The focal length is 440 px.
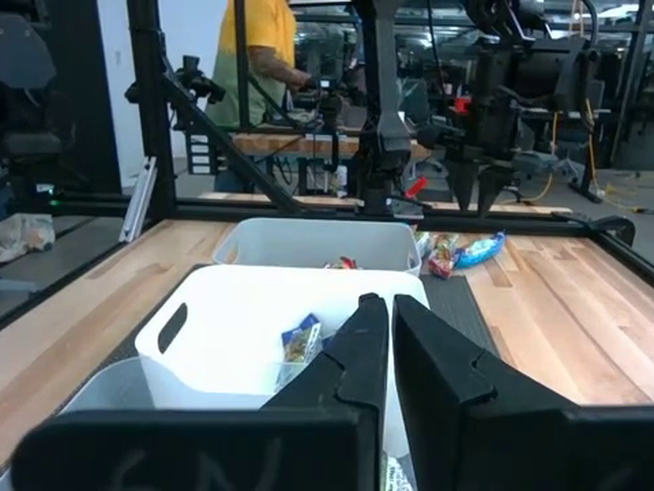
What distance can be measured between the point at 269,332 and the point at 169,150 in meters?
0.46

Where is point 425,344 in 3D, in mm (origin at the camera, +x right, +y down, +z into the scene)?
(18, 17, 78)

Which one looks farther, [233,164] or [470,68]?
[233,164]

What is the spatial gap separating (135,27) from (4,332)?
1.524 feet

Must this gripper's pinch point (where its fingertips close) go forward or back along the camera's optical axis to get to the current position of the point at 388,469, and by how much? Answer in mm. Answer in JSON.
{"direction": "forward", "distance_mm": 144}

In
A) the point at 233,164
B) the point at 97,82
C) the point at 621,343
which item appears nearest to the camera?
the point at 621,343

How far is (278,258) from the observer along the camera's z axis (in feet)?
1.75

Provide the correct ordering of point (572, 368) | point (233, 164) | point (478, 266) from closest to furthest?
point (572, 368) → point (478, 266) → point (233, 164)

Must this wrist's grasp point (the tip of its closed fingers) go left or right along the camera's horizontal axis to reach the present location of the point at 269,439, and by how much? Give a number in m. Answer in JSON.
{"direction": "left", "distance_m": 0.023}

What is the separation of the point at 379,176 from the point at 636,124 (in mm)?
4629

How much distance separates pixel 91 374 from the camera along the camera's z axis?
385 mm

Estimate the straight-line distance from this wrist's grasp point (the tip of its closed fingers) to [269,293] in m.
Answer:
0.30

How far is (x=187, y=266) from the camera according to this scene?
59.5cm

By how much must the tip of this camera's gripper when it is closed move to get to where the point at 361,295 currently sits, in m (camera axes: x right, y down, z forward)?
(0.011, 0.023, 0.262)

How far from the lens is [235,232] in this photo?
499 mm

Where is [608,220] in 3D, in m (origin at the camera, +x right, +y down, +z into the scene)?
(0.462, -0.041, 0.693)

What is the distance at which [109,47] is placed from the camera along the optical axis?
307.5 centimetres

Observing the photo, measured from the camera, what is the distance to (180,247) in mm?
658

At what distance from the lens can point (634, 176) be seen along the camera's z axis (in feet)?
14.78

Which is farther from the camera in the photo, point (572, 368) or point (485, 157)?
point (485, 157)

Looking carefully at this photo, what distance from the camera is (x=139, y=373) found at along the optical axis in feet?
0.96

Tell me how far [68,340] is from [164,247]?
24.1 centimetres

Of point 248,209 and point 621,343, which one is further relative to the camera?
point 248,209

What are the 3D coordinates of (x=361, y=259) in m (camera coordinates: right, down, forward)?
(0.042, 0.017, 0.527)

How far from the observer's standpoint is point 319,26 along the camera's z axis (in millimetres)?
3830

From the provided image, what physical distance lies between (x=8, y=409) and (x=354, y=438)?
40.7cm

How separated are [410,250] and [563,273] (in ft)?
0.84
